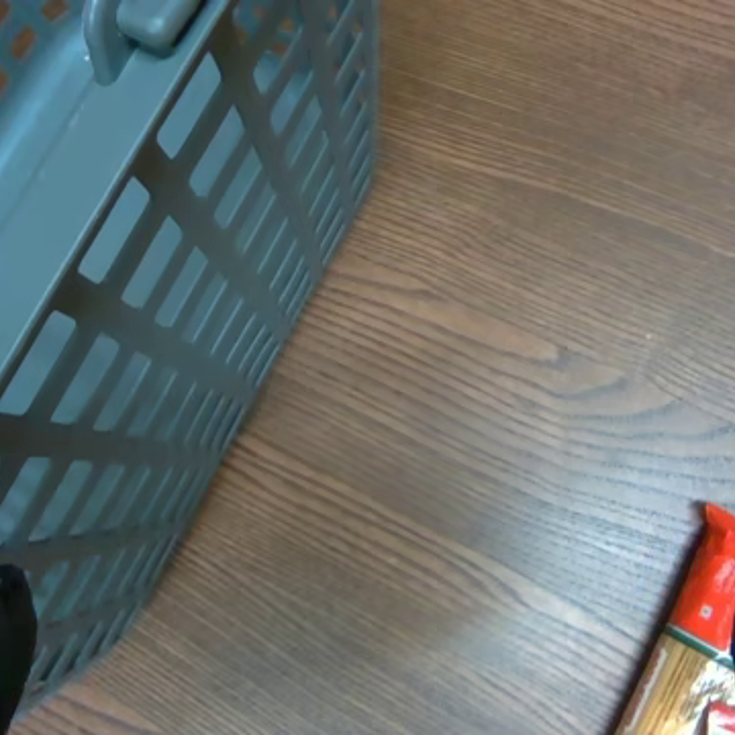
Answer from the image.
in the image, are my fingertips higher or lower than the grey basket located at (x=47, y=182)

lower

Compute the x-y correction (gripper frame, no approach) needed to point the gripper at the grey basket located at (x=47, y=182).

0.058 metres left / 0.050 metres up

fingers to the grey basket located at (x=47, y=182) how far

roughly 0.091 metres

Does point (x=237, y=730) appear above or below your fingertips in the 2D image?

below

